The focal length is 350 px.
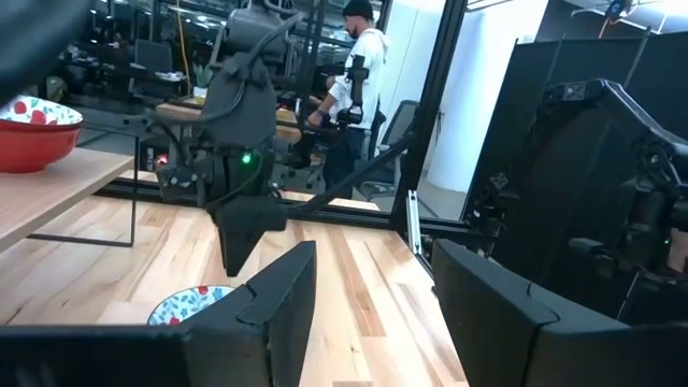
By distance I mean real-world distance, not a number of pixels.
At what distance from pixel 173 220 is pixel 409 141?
51.1 cm

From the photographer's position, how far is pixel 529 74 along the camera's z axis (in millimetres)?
2458

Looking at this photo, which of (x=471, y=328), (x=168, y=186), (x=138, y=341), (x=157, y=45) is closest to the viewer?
(x=138, y=341)

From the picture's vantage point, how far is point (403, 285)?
61.2 cm

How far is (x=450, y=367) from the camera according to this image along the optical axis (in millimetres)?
443

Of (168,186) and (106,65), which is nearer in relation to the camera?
(168,186)

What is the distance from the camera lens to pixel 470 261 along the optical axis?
0.288 feet

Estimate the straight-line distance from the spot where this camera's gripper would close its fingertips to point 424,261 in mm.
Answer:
635

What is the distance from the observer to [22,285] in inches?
16.53

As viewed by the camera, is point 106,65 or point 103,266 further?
point 106,65

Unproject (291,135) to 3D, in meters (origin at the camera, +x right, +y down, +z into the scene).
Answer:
(-0.303, -0.342, 1.952)

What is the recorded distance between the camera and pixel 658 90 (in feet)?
5.30

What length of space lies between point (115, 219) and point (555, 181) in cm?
241.9

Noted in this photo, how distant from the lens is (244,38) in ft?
1.14

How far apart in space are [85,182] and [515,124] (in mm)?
2660

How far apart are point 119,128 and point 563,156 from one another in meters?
4.46

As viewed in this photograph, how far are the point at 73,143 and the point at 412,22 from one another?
12.543 ft

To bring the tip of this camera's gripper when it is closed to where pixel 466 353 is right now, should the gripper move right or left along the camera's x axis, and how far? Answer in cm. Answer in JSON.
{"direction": "right", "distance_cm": 1.9}

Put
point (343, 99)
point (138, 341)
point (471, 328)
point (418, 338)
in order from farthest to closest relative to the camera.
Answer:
1. point (343, 99)
2. point (418, 338)
3. point (471, 328)
4. point (138, 341)

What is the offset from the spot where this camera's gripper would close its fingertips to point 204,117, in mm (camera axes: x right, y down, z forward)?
(-130, -87, 186)

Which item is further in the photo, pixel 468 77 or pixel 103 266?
pixel 468 77

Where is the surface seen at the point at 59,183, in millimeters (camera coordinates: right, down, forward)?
(-306, -15, 368)

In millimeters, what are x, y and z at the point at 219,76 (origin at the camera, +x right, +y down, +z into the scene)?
(-106, -101, 292)

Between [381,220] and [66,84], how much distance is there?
15.504 feet

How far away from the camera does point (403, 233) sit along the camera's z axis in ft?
2.73

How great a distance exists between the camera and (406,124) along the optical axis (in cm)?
264.7

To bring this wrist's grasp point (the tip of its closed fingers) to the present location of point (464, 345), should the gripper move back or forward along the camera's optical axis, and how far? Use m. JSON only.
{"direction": "back", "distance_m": 0.024}
